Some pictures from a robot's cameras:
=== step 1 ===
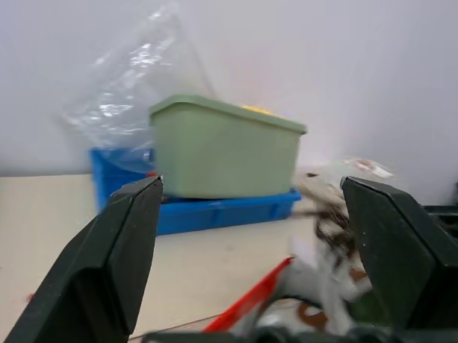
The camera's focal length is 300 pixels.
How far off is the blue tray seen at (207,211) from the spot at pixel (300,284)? 18.9 centimetres
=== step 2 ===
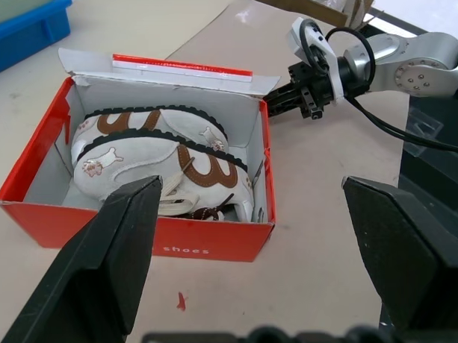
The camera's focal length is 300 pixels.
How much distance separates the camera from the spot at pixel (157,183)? 10.1 centimetres
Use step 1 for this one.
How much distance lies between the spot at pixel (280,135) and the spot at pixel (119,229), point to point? 49.2 centimetres
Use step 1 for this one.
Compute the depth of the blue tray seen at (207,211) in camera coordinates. 46.7 centimetres
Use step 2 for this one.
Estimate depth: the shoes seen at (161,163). 24.3 centimetres
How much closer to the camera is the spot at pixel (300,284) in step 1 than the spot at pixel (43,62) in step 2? 9.0 centimetres
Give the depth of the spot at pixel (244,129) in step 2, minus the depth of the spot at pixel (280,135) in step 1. -19.9 centimetres
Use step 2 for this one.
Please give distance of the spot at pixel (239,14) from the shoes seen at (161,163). 47.5 centimetres
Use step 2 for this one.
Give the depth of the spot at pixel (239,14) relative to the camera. 59.1 centimetres
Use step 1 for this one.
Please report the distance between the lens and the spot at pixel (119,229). 6.7 centimetres
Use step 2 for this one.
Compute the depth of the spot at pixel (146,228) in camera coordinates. 8.5 centimetres
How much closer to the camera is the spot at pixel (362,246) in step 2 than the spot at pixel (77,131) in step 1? 45.5 centimetres
